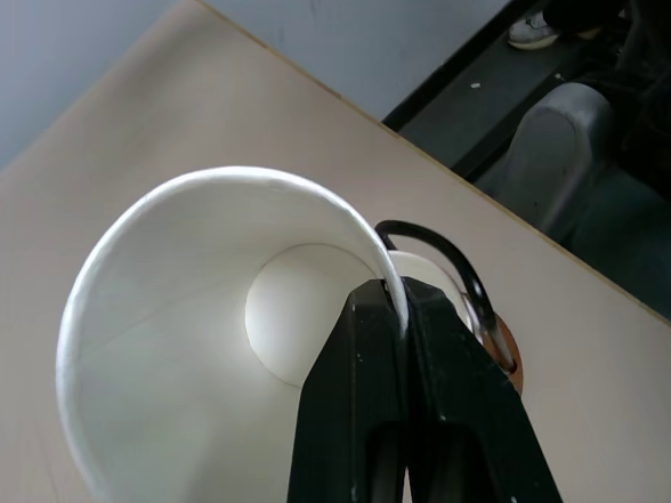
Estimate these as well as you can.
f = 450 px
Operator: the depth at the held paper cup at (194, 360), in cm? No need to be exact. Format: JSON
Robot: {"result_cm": 12}
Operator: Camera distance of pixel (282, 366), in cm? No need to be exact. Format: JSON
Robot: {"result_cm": 15}
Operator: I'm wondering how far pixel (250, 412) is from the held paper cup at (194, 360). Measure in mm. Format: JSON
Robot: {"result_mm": 23}
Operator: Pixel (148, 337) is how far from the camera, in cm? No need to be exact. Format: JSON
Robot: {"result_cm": 10}
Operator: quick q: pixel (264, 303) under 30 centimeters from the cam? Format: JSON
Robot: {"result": true}
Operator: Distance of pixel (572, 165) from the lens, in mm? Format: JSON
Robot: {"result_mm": 414}
